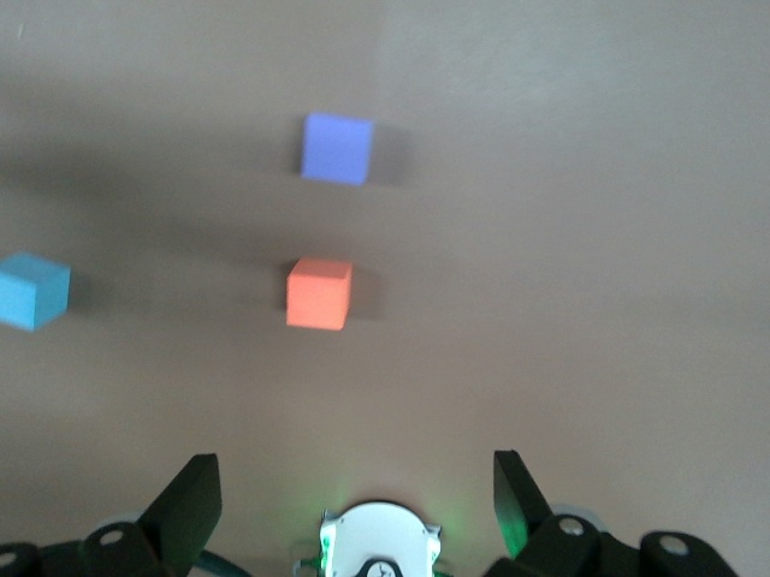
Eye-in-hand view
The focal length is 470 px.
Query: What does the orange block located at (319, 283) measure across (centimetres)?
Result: 6.7 cm
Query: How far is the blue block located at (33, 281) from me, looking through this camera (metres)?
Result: 0.536 m
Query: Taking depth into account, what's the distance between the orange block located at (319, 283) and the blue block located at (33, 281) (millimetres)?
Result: 339 mm
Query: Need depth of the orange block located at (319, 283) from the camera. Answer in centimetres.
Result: 50.9 cm
